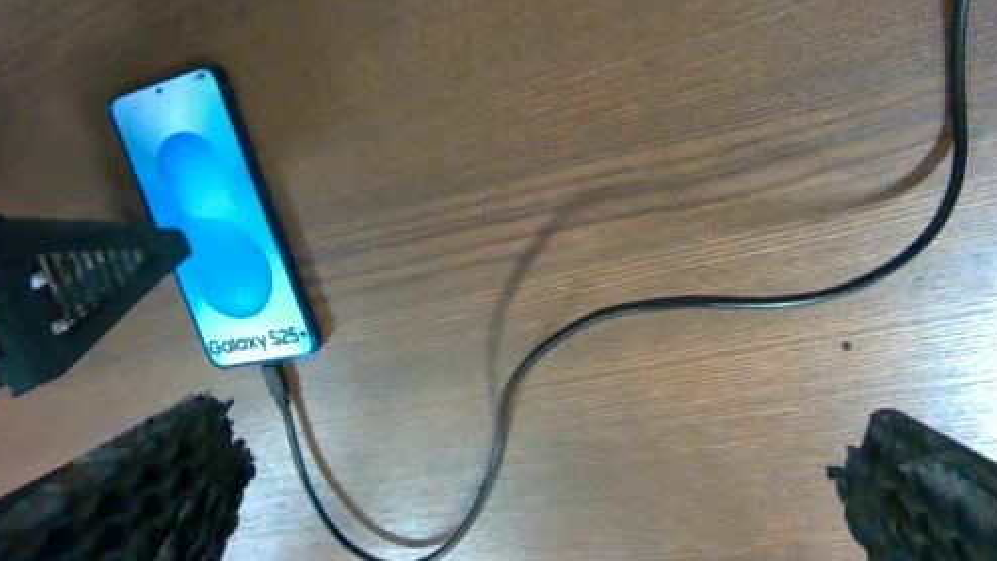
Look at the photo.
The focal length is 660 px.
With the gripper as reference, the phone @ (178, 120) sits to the left.
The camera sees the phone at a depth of 33 centimetres.
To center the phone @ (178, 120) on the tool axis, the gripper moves 19 centimetres left and 3 centimetres down.
